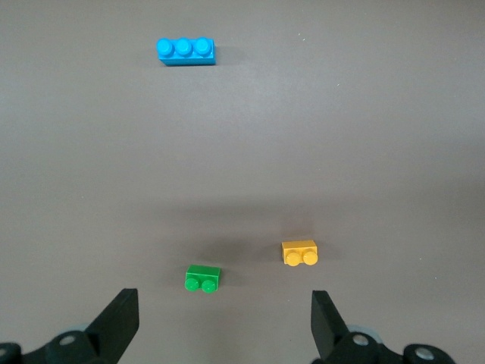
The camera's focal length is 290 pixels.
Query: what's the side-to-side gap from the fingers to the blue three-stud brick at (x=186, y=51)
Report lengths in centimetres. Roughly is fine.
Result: left 9cm
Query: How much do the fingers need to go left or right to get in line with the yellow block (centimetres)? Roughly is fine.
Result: right 11cm
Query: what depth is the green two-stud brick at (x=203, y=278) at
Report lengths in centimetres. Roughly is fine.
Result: ~55cm
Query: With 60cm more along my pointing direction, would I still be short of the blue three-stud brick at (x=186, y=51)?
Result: no
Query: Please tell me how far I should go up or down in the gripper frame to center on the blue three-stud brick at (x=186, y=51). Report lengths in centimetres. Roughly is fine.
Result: up 26cm
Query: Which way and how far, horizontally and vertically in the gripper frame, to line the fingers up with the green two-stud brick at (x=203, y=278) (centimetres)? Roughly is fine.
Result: left 7cm, then down 15cm
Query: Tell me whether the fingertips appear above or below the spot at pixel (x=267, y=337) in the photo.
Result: above
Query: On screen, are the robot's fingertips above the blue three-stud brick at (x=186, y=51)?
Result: no
